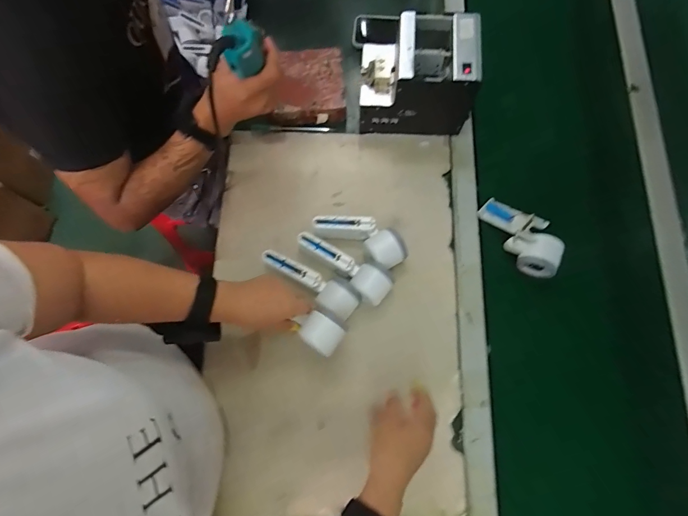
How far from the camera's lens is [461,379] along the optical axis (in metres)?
0.576

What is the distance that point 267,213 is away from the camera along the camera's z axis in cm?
66.2

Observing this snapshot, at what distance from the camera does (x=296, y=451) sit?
0.560 m

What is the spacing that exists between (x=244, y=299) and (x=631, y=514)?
562mm

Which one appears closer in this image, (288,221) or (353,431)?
(353,431)

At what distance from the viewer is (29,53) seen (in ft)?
1.739

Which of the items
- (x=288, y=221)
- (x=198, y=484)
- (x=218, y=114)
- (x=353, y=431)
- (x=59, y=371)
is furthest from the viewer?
(x=288, y=221)

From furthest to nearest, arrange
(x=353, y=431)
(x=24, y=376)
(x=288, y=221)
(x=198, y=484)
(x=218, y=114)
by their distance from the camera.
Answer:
(x=288, y=221), (x=353, y=431), (x=218, y=114), (x=198, y=484), (x=24, y=376)

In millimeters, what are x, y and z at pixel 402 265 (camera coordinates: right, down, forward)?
(96, 13, 618)

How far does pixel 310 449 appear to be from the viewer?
559mm

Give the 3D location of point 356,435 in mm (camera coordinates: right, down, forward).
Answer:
(19, 265, 555)

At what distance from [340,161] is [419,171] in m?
0.142

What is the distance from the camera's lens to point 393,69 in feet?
2.037

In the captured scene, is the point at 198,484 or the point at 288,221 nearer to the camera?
the point at 198,484

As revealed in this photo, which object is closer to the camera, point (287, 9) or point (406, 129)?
point (406, 129)

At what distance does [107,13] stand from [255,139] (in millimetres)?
267

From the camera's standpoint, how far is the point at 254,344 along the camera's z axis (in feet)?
1.932

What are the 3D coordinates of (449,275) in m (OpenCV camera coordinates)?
(0.173, 0.029, 0.612)

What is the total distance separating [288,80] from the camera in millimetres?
673

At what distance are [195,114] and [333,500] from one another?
0.581 m

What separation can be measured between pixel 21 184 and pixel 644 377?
1.599 metres

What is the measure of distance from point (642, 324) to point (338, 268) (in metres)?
0.444

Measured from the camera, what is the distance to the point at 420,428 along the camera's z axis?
45.0 cm
